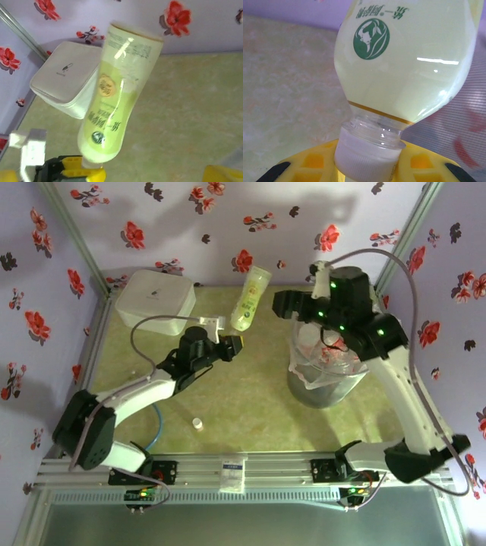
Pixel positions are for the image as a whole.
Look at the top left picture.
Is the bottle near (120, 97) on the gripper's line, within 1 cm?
No.
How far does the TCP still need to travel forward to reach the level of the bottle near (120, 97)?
Estimated 146 mm.
